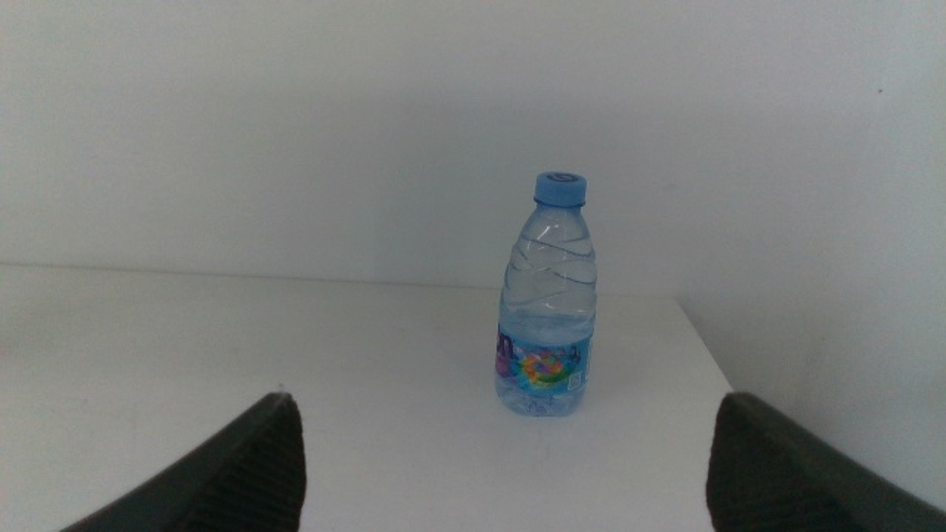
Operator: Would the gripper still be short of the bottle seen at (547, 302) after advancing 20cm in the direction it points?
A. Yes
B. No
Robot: A
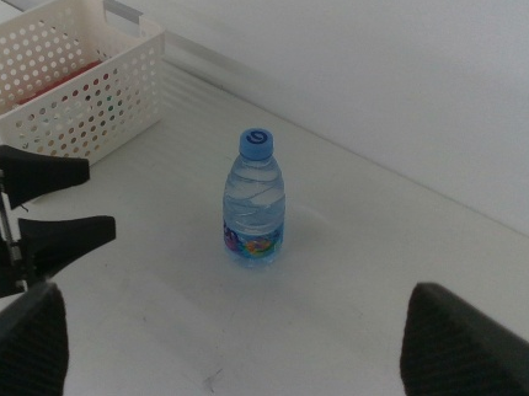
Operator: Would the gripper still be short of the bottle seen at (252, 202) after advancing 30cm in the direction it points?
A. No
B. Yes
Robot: B
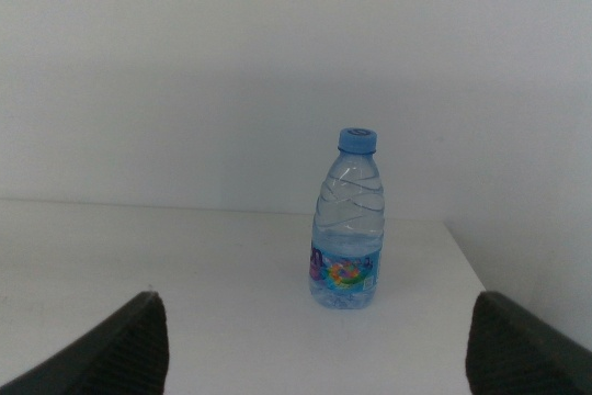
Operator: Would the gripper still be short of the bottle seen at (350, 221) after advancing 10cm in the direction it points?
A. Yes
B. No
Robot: A
